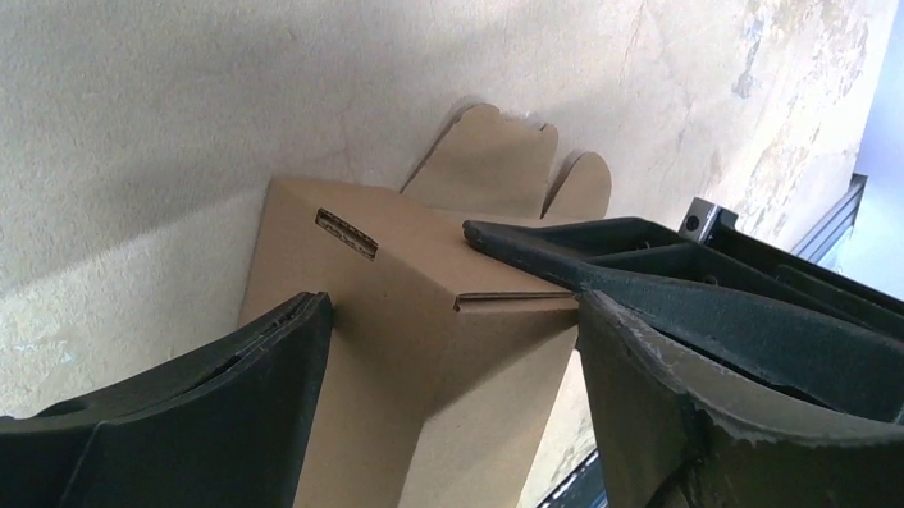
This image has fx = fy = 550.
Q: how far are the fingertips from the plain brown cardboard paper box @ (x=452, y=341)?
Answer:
The plain brown cardboard paper box @ (x=452, y=341) is 2.7 cm away.
